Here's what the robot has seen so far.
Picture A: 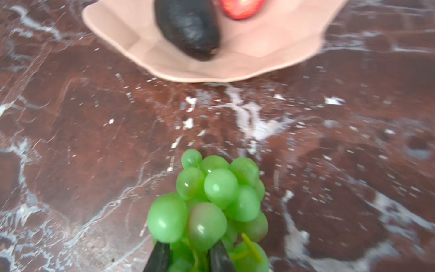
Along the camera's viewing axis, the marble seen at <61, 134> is 7.7 in out.
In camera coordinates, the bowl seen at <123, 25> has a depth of 7.5 in.
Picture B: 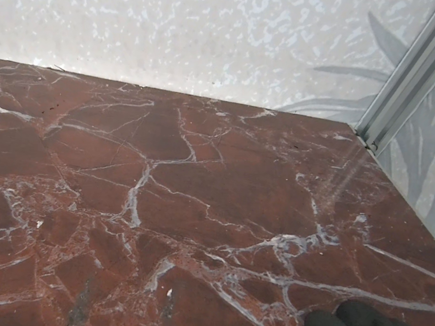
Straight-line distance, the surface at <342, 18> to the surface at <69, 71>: 13.2 in.
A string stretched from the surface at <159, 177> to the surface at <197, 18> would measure 8.9 in.
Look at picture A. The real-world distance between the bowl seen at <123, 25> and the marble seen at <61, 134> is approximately 5.0 in.
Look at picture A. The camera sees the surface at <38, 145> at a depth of 7.5 in.
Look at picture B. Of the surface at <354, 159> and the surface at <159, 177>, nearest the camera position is the surface at <159, 177>.
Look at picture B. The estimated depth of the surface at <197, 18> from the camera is 16.8 in.
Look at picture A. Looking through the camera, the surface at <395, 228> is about 7.3 in away.
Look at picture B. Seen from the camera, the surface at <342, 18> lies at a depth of 18.3 in.
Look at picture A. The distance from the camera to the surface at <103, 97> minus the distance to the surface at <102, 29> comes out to 2.0 in.
